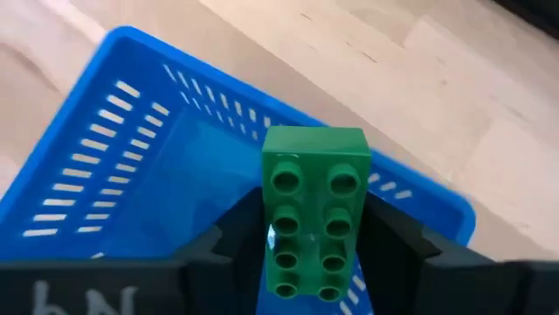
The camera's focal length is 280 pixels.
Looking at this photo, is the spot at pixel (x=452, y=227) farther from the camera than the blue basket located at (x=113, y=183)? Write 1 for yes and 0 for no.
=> 0
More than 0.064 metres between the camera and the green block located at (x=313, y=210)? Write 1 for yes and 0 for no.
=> 1
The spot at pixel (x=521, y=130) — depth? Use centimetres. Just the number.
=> 14.9
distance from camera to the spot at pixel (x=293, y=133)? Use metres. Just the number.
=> 0.085
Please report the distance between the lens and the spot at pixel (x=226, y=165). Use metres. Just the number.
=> 0.151
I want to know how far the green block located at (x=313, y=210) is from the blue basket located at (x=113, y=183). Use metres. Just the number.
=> 0.107
